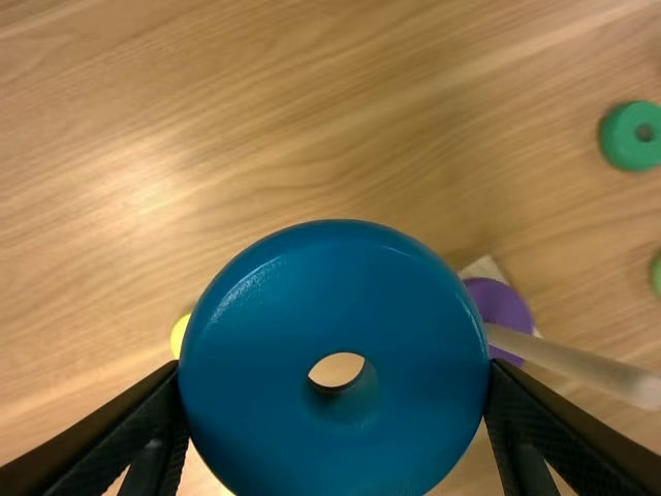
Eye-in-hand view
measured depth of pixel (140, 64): 13 inches.
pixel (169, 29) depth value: 13 inches.
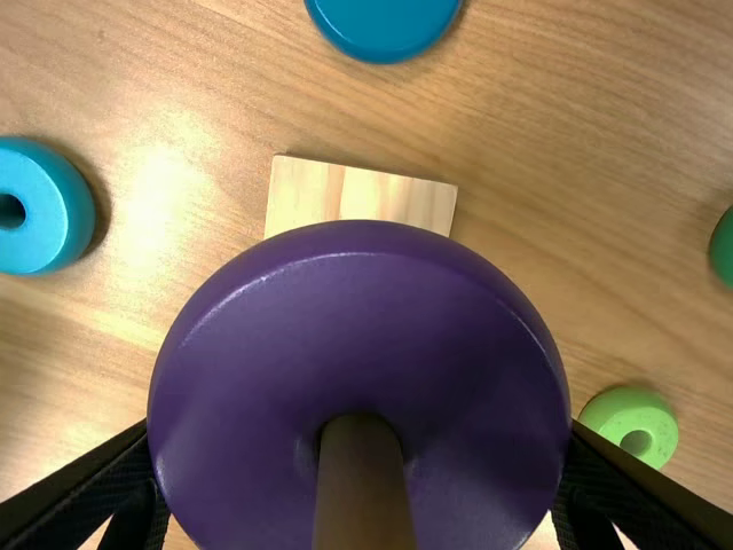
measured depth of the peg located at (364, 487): 2 inches.
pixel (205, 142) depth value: 8 inches.
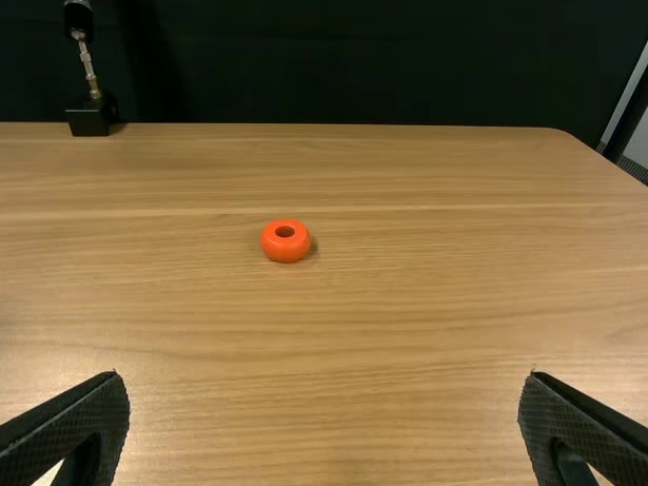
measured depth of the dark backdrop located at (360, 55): 26 inches.
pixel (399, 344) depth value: 11 inches.
